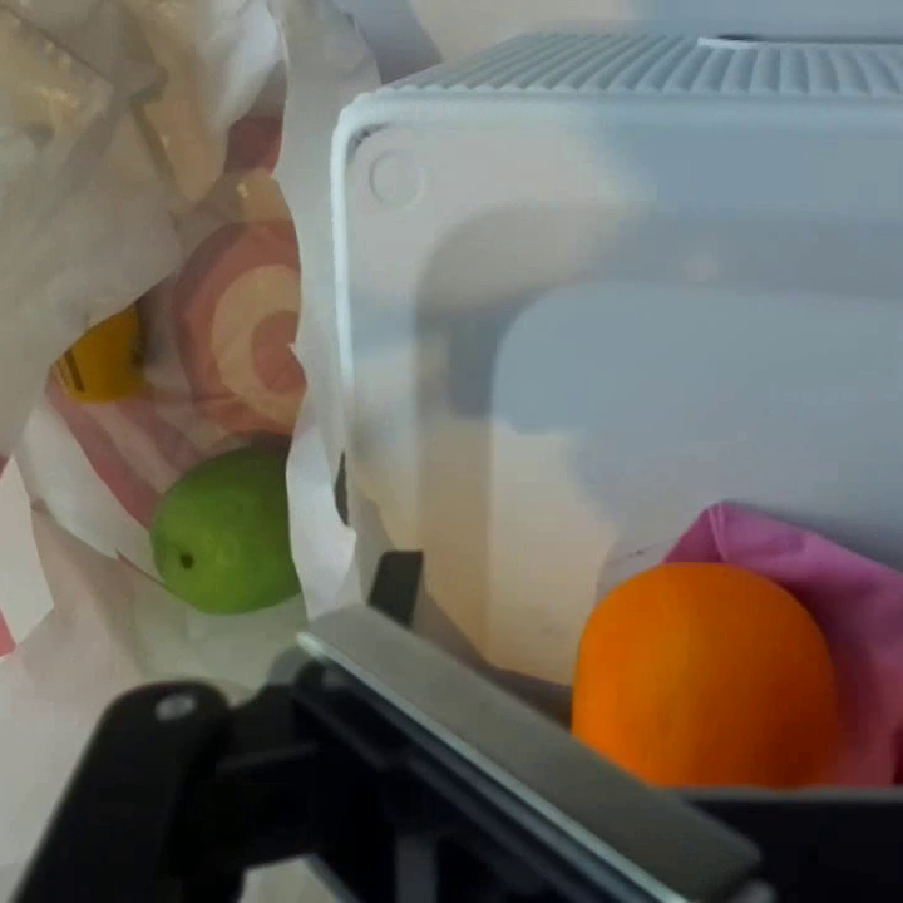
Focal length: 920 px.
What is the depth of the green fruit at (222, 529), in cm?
41.7
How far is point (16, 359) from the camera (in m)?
0.313
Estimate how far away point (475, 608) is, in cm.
27.9
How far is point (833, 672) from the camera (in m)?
0.227
